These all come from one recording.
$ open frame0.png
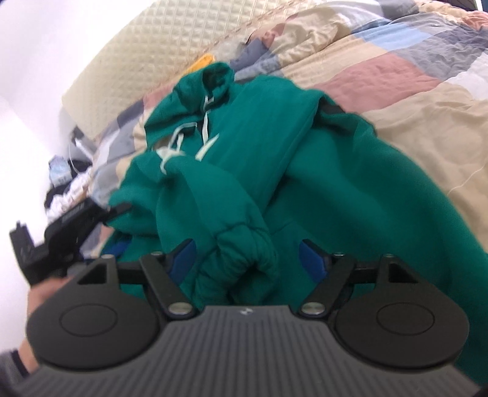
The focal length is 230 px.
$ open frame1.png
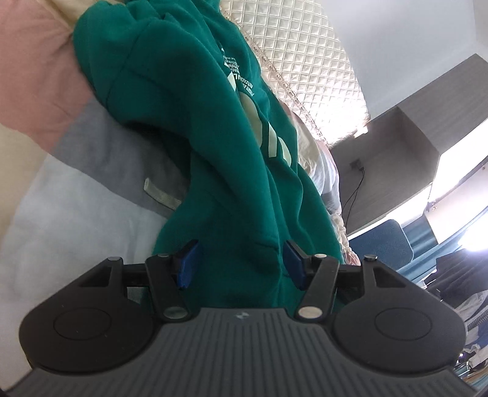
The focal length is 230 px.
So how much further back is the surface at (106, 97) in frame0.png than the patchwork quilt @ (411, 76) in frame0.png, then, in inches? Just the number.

26.1

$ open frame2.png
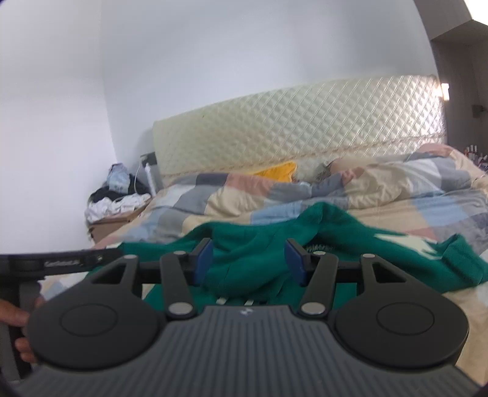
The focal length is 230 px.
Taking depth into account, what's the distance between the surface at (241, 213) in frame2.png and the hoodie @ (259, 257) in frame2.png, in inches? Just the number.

16.4

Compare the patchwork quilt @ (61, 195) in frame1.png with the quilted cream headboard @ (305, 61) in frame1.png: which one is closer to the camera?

patchwork quilt

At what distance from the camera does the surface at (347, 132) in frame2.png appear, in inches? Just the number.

42.1

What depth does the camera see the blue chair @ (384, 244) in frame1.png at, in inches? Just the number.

51.5

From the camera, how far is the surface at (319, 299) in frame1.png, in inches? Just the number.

2.6

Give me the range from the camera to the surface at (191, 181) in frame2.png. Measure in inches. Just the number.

43.5

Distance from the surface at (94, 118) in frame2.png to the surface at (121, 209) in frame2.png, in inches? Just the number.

30.3

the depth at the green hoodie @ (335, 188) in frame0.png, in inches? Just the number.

7.1

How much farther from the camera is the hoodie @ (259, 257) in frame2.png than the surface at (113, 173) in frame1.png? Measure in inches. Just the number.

10.4

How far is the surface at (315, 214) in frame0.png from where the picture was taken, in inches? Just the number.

7.5

